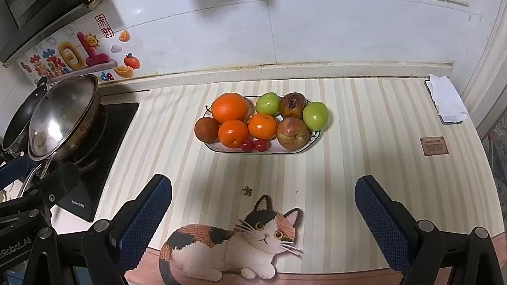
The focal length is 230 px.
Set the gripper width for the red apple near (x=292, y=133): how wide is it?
6.6 centimeters
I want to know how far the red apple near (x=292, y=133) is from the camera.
43.3 centimeters
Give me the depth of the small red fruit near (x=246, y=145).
45.7 centimeters
